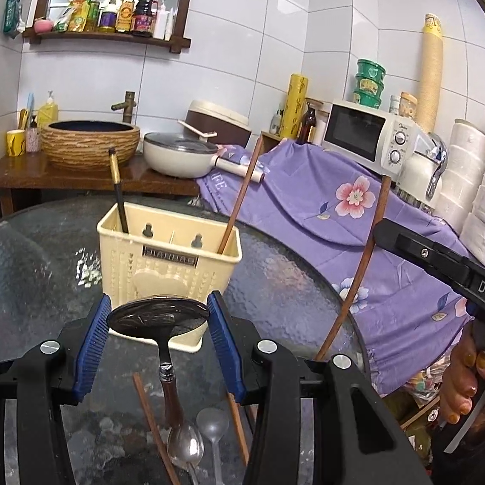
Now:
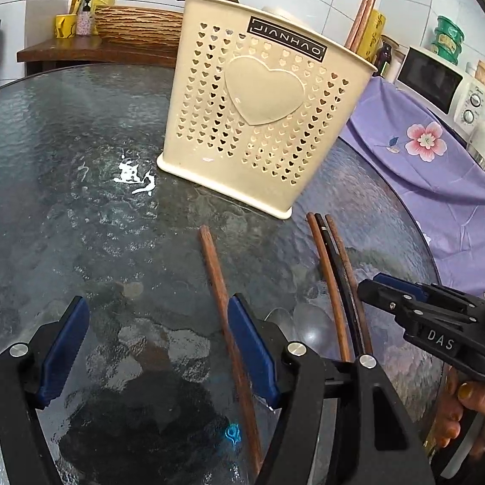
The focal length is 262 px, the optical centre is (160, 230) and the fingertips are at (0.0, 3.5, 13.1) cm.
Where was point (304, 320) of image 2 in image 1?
[206, 419]
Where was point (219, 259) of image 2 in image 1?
[146, 393]
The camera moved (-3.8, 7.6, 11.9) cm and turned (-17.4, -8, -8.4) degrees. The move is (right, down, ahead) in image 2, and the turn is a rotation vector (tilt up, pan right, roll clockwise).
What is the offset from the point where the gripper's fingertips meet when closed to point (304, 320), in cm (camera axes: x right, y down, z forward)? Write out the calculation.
Match in image 1: (206, 419)
Lens distortion: too large to triangulate
Estimated depth ≈ 15.1 cm
Right of the camera ≈ 9.9 cm
Down from the camera ≈ 6.1 cm
Offset = (right, down, depth) − fingertips = (9.9, 6.1, 15.1) − (0.0, 3.5, 13.1) = (9.9, 2.6, 2.0) cm
If I closed now, would that point be between the fingertips? no
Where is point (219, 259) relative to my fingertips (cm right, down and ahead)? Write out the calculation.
Match in image 1: (146, 393)
Lens distortion: too large to triangulate
Estimated depth ≈ 17.8 cm
Right of the camera = (x − centre x) × depth ÷ focal length = (219 − 160) × 17.8 ÷ 262 = 4.0 cm
Down from the camera = (y − centre y) × depth ÷ focal length = (259 − 230) × 17.8 ÷ 262 = 2.0 cm
Offset = (right, down, depth) − fingertips = (4.0, 2.0, 17.8) − (0.0, 3.5, 13.1) = (4.0, -1.5, 4.7) cm
If I closed now, would that point be between the fingertips? no
